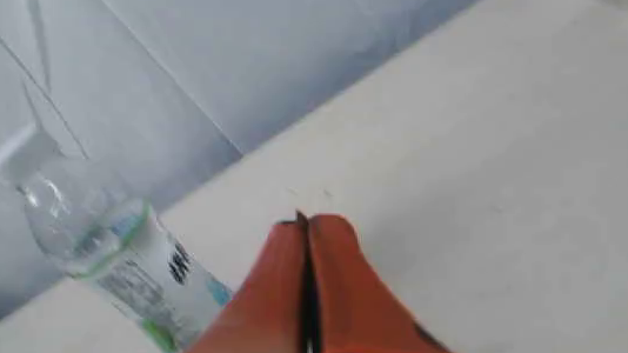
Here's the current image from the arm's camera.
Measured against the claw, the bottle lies left.
